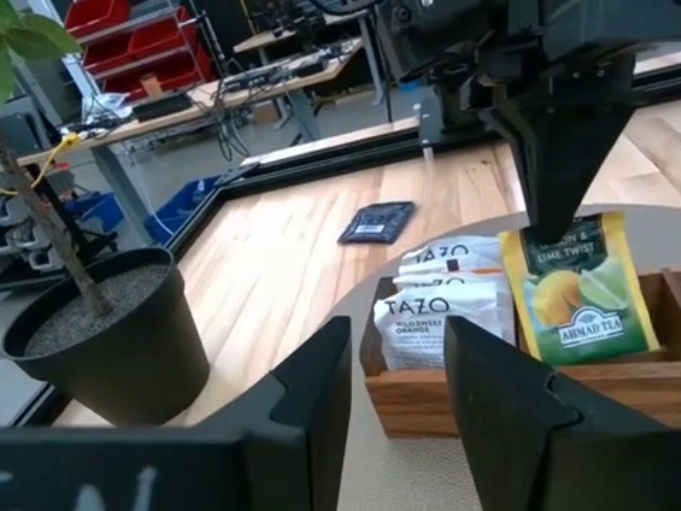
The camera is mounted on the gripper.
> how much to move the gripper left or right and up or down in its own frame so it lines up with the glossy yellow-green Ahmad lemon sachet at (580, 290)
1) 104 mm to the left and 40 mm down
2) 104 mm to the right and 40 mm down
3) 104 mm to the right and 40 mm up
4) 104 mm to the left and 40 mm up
2) 104 mm to the right and 40 mm down
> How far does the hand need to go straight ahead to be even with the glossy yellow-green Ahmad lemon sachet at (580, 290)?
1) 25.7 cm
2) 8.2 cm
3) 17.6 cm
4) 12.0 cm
4) 12.0 cm
